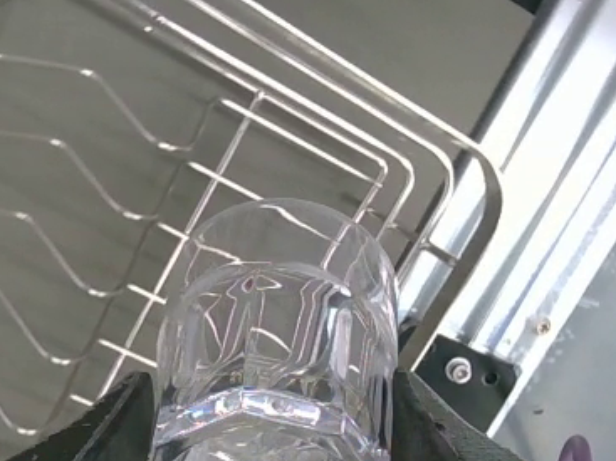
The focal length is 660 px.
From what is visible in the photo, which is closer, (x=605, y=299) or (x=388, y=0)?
(x=388, y=0)

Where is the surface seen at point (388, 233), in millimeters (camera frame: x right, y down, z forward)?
(39, 2, 323)

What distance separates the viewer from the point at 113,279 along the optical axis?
311 mm

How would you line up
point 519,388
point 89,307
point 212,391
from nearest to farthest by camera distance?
point 212,391
point 89,307
point 519,388

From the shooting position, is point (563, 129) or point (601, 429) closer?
point (563, 129)

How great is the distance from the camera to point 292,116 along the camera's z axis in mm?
306

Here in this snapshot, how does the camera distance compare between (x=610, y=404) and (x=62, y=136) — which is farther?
(x=610, y=404)

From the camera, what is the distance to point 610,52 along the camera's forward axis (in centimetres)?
32.0

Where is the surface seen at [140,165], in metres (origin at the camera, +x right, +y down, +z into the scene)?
(-0.077, -0.029, 0.302)

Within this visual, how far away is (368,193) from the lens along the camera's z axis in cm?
31.7

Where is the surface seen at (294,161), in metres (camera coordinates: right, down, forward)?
(-0.006, -0.031, 0.311)

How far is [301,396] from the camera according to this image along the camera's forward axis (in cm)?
12.4

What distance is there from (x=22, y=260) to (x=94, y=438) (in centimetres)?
22.9

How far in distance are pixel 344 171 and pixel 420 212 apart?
42 mm

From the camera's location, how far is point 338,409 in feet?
0.416

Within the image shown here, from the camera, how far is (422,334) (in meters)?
0.332

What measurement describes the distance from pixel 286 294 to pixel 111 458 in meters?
0.056

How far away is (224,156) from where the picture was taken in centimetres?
30.6

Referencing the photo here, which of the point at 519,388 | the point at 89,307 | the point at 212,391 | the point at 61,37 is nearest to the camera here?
the point at 212,391

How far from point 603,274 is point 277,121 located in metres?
0.185

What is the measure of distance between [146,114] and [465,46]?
14.8 centimetres

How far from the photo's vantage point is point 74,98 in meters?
0.294
